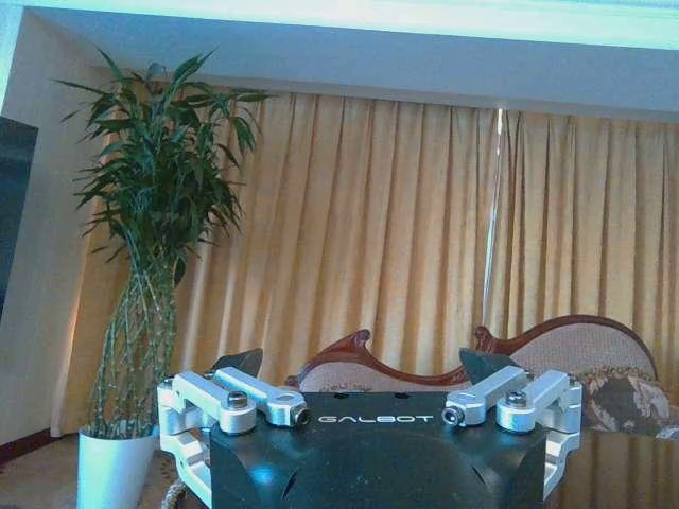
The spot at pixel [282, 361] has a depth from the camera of 2.525 m.
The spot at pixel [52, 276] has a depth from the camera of 2.374 m.
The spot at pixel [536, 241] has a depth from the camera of 2.566 m.
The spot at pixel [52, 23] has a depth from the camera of 2.140 m.
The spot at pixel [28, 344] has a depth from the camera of 2.258 m.
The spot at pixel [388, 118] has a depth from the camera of 2.692 m.
